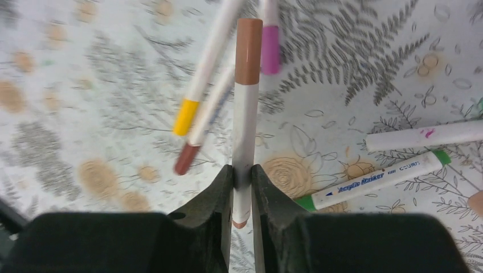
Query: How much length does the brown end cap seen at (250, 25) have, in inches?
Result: 1.2 in.
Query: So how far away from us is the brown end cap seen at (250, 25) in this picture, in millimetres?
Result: 112 mm.
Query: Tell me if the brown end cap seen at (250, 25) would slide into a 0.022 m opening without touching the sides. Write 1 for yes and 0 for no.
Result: 1
